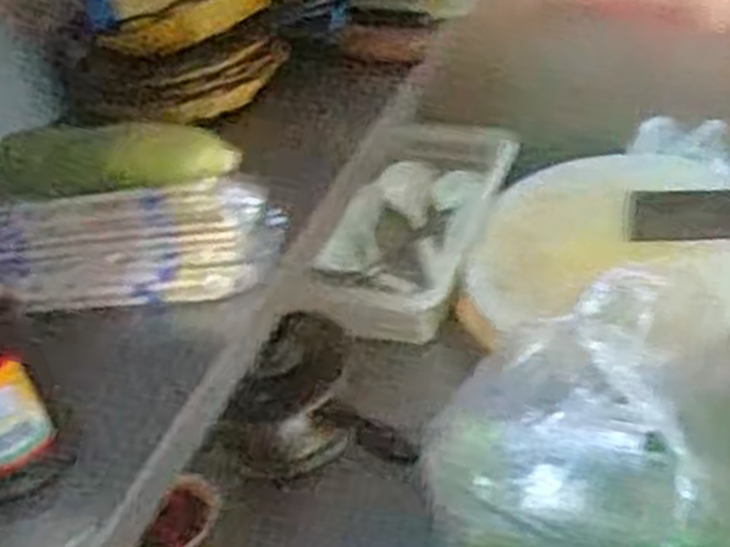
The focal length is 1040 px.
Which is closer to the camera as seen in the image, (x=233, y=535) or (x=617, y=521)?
(x=617, y=521)

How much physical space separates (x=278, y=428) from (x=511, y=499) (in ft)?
0.902

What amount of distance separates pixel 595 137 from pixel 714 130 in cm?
18.6

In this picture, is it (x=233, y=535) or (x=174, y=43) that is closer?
(x=174, y=43)

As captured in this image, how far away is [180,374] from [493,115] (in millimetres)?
834

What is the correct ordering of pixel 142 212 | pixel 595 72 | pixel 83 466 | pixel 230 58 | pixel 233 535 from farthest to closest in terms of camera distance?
pixel 595 72 > pixel 233 535 > pixel 230 58 > pixel 142 212 > pixel 83 466

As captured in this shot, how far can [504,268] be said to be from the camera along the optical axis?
1202 mm

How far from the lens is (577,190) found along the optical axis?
1310 mm

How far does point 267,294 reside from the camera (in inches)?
28.66

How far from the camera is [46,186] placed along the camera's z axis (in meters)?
0.798

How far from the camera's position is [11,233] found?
2.539 ft

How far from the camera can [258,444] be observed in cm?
112.3

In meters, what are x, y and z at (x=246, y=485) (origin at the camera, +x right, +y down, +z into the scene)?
(-0.113, 0.212, 1.112)

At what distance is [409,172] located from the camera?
1441mm

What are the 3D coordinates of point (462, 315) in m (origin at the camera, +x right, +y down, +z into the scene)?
(0.115, 0.045, 1.178)

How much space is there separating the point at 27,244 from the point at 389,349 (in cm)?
44.6

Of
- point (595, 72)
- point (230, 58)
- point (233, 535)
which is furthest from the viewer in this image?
point (595, 72)

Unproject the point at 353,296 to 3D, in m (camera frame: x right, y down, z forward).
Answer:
(-0.007, 0.022, 1.165)

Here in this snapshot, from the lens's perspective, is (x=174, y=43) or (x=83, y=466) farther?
(x=174, y=43)

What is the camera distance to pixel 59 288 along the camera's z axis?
734 mm

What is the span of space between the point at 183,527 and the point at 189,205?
43.8 cm

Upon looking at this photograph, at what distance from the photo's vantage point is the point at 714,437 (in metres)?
0.904

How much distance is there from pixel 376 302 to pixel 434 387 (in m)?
0.116
